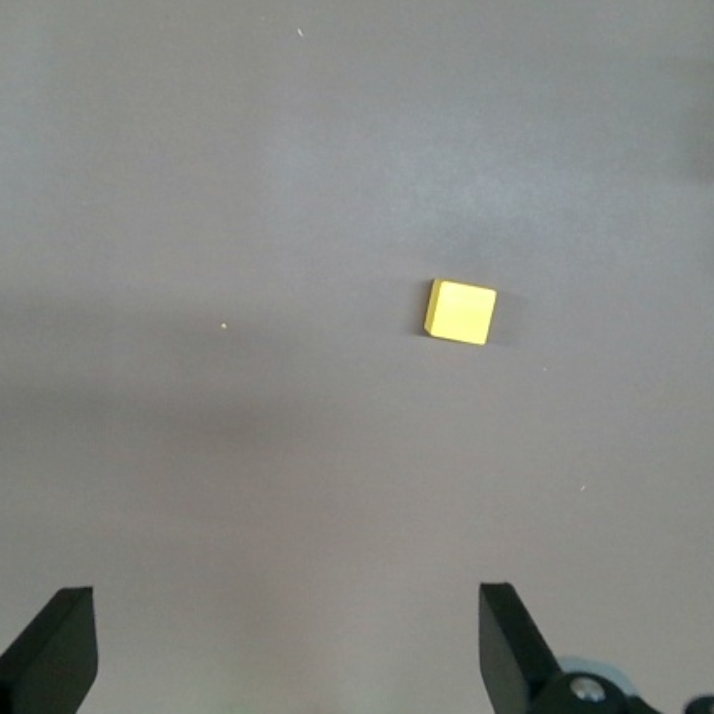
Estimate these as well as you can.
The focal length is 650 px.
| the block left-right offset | right: 129 millimetres |
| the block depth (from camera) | 577 millimetres |
